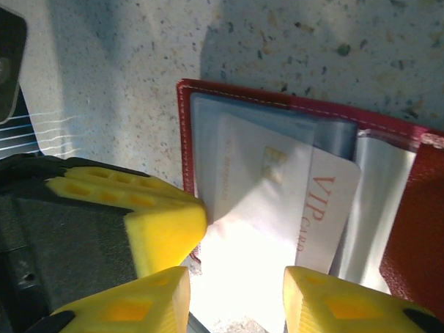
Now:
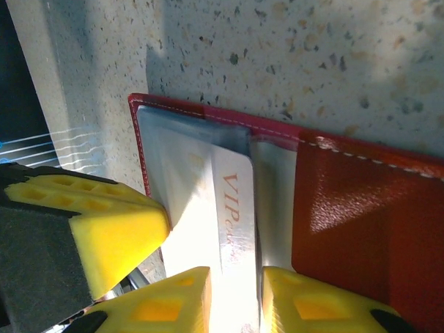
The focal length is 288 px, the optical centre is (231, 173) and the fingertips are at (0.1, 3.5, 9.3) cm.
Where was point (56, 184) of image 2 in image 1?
[93, 177]
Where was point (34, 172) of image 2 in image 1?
[69, 164]
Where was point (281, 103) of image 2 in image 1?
[405, 101]
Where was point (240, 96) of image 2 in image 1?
[345, 90]
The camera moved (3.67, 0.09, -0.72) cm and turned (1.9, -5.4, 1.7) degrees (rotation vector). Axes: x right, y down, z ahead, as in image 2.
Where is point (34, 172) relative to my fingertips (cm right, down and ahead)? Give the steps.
In image 1: (69, 164)
Lens distortion: small
With the camera's turn undone = (69, 164) rotated by (-1.9, 5.4, -1.7) degrees = (103, 178)
Shift in x = 103 - 34 = 69 px
Pixels from centre = 103 - 231 = -128 px
Depth = (focal length * move right - pixels from centre * move ahead) / shift = (288 * 3.67 - (-128) * (-0.72)) / 69 = (1056.96 - 92.16) / 69 = 964.8 / 69 = 14.0 cm
Right of the camera = (x - centre x) * depth / focal length = (34 - 231) * 14.0 / 288 = -9.6 cm
Down from the camera = (y - centre y) * depth / focal length = (172 - 173) * 14.0 / 288 = 0.0 cm
Offset = (right, down, depth) - fingertips = (-9.6, 0.0, 14.0) - (0.1, 3.5, 9.3) = (-9.7, -3.5, 4.7) cm
Is that point where the fingertips would close? no
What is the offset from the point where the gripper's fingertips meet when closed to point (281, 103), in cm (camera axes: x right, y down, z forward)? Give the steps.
In image 1: (405, 101)
Lens distortion: small
With the camera's turn undone = (405, 101) rotated by (-1.9, 5.4, -1.7) degrees = (440, 101)
Shift in x = 440 - 281 = 159 px
Pixels from centre = 440 - 231 = 209 px
Depth = (focal length * move right - pixels from centre * move ahead) / shift = (288 * 3.67 - 209 * (-0.72)) / 159 = (1056.96 - (-150.48)) / 159 = 1207.44 / 159 = 7.6 cm
Right of the camera = (x - centre x) * depth / focal length = (281 - 231) * 7.6 / 288 = 1.3 cm
Down from the camera = (y - centre y) * depth / focal length = (103 - 173) * 7.6 / 288 = -1.8 cm
Offset = (right, down, depth) - fingertips = (1.3, -1.8, 7.6) - (0.1, 3.5, 9.3) = (1.2, -5.3, -1.7) cm
Is that point where the fingertips would close? no
